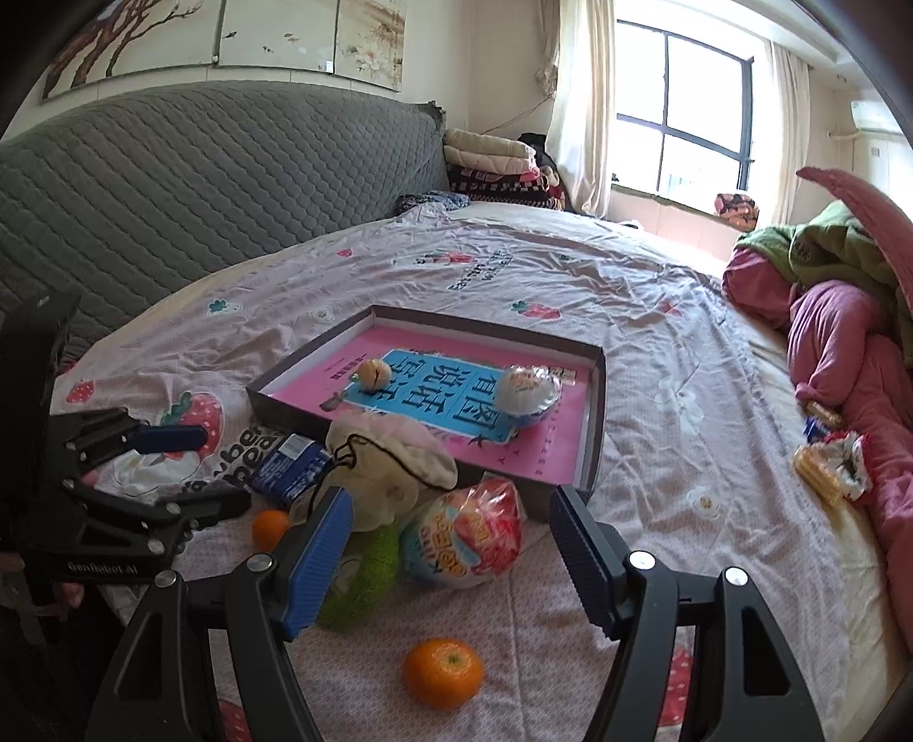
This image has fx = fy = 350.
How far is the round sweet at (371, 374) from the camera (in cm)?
34.0
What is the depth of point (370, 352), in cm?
40.5
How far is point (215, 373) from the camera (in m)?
0.356
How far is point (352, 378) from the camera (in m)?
0.359
